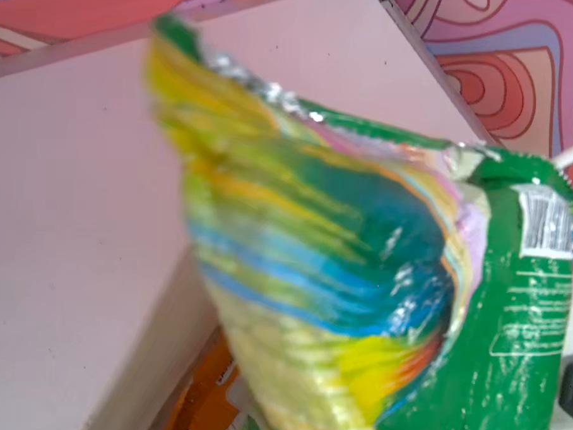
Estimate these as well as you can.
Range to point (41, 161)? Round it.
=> 43 centimeters
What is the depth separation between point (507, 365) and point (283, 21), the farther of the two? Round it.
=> 44 centimeters
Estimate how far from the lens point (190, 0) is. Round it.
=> 54 centimeters
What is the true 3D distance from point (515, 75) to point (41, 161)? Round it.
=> 52 centimeters
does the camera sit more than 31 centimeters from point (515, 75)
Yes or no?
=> Yes
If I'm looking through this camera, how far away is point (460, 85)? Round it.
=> 59 centimeters
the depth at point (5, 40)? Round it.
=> 48 centimeters
